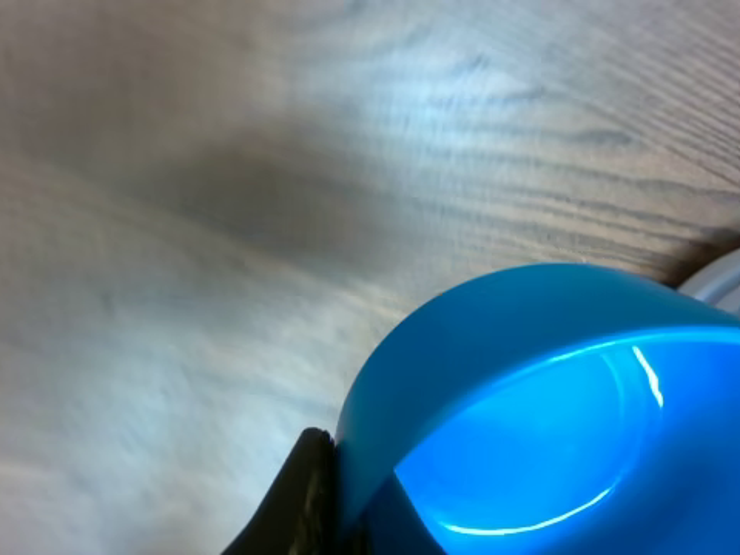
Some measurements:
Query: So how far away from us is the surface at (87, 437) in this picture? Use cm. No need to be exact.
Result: 26
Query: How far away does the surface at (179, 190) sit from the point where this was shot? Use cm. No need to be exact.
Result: 23
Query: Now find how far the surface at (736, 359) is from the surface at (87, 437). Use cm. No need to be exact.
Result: 29
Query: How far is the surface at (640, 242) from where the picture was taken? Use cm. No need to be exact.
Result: 27
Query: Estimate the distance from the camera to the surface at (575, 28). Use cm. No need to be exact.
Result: 23
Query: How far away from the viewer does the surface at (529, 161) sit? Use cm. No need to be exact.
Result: 25
